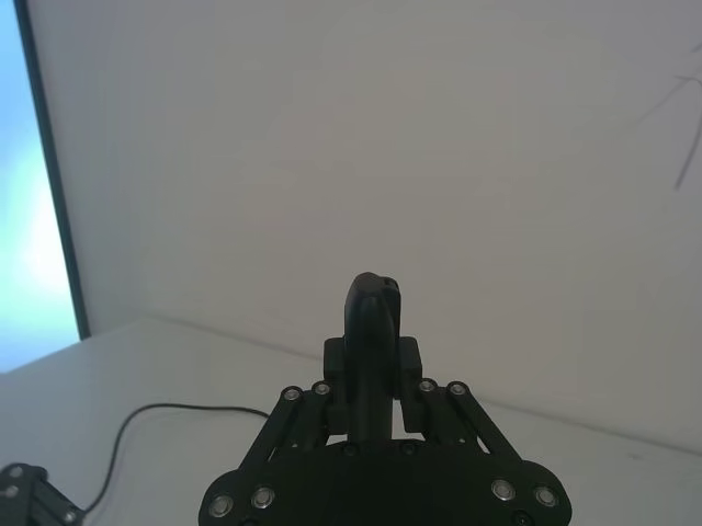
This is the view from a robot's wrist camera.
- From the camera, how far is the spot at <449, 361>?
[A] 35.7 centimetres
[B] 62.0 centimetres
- [B] 62.0 centimetres
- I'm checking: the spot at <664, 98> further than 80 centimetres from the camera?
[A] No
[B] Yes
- [A] No
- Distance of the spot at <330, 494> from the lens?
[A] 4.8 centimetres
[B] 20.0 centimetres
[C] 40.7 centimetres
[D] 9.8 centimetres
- [D] 9.8 centimetres
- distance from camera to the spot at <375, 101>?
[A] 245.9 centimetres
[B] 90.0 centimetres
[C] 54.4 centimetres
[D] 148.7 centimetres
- [C] 54.4 centimetres
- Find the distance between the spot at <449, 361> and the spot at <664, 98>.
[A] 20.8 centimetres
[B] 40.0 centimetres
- [B] 40.0 centimetres
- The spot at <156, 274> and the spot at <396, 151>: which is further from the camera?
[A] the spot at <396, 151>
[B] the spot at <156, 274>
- [B] the spot at <156, 274>
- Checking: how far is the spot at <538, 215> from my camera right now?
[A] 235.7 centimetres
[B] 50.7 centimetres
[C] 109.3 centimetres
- [B] 50.7 centimetres
